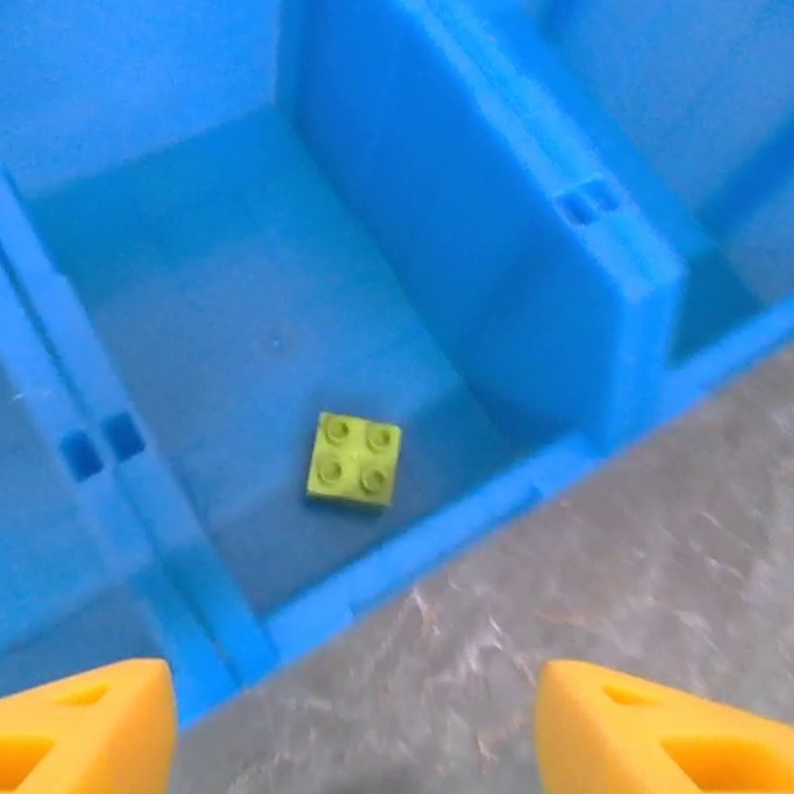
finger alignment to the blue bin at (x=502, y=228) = right by 4.9cm, up by 3.1cm
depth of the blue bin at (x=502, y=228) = 23.3cm
